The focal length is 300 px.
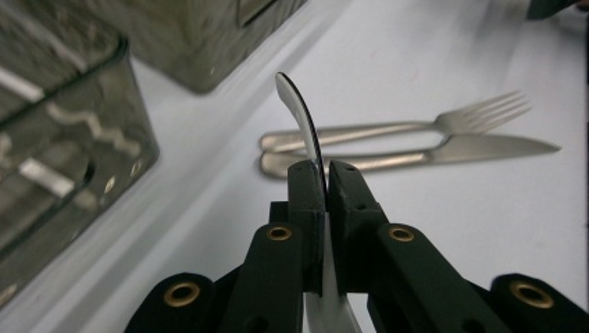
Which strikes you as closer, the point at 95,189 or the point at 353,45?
the point at 95,189

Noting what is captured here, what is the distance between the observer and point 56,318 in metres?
0.13

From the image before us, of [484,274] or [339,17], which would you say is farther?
[339,17]

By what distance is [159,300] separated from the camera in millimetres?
54

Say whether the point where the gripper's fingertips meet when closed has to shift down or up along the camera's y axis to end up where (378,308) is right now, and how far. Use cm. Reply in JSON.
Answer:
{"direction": "down", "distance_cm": 2.6}

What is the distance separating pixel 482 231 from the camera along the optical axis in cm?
19.0

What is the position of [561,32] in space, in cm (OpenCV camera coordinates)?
(28.5, -14.3, 31.9)

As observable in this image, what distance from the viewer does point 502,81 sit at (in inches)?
10.37

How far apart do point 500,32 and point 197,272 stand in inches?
13.76

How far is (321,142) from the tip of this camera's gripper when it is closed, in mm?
87

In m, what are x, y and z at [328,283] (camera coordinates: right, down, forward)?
(0.009, 0.032, 0.081)

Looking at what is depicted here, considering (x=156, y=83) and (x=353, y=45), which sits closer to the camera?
(x=156, y=83)

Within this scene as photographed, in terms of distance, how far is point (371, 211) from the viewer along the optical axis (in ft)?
0.25

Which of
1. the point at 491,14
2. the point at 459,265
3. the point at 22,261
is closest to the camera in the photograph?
the point at 22,261

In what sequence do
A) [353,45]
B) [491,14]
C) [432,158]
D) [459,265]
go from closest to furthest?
[459,265]
[432,158]
[353,45]
[491,14]

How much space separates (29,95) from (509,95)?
13.56 inches

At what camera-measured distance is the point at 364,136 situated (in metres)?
0.21

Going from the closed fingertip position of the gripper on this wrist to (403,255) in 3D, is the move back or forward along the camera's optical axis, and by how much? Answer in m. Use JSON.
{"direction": "back", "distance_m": 0.050}

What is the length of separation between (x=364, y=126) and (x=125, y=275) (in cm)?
16.4

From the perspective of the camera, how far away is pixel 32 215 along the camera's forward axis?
14.4 cm

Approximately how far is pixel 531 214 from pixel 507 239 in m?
0.03

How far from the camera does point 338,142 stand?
0.20 m

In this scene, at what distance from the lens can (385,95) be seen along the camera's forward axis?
9.01 inches

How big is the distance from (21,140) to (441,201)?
20.7 centimetres

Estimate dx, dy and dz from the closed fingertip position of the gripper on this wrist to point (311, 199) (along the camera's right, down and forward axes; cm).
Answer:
(-0.5, 0.2, -2.8)

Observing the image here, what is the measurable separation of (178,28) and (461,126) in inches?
7.99

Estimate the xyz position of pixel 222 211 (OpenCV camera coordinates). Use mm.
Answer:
(-39, 24, 164)
